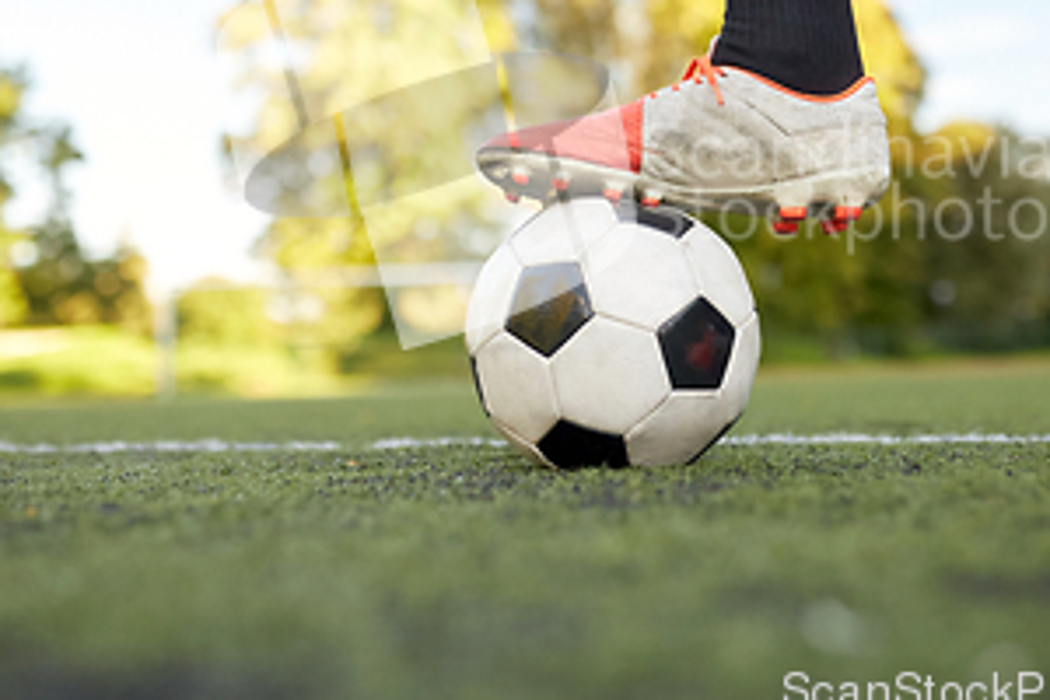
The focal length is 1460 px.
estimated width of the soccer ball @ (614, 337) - 0.215 m
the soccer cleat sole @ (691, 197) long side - 0.286 m
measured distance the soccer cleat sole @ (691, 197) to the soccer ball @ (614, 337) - 0.118 m
